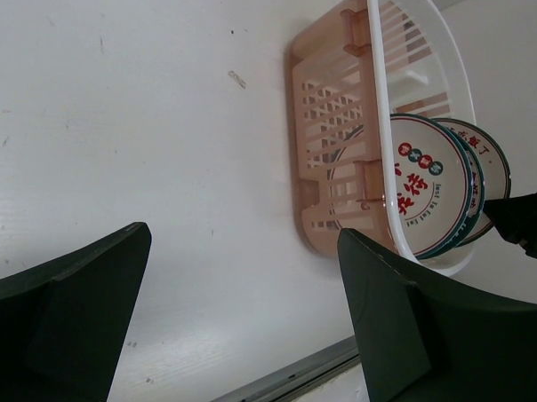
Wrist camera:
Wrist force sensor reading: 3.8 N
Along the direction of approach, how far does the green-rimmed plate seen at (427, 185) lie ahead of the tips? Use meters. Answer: 0.212 meters from the fingertips.
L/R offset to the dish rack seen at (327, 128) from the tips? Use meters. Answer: Probably 0.096 meters to the right.
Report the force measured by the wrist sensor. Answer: 3.8 N
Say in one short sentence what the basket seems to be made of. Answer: The basket seems to be made of plastic.
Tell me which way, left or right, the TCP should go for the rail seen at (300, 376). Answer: The rail seen at (300, 376)? right.
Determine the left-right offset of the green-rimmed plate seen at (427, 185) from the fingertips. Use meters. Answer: That's 0.225 meters to the right.
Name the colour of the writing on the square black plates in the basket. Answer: The plates are round and mostly white; their writing is mainly red.
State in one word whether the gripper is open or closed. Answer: Open
